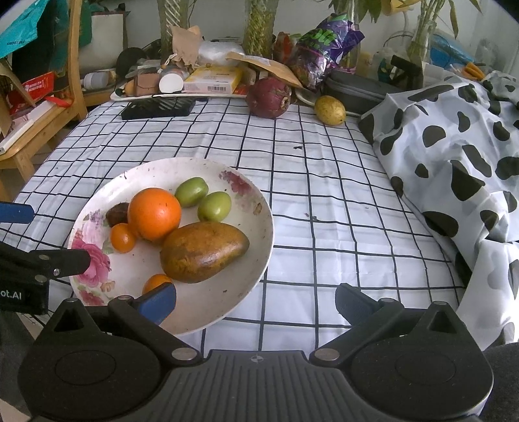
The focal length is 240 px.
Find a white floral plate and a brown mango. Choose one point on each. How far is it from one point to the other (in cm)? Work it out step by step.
White floral plate: at (112, 274), depth ≈ 19.9 cm
Brown mango: at (197, 251), depth ≈ 18.4 cm
Gap across the image ≈ 9.5 cm
Depth gap = 19.9 - 18.4 = 1.5 cm
Straight-line distance = sqrt(gap across the image^2 + depth gap^2) = sqrt(9.5^2 + 1.5^2) = 9.6 cm
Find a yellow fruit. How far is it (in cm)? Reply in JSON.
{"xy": [328, 109], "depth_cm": 38.6}
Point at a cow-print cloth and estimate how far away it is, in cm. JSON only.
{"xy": [446, 142], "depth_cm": 29.7}
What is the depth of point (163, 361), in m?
0.054
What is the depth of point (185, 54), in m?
0.434
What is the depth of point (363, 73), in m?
0.570
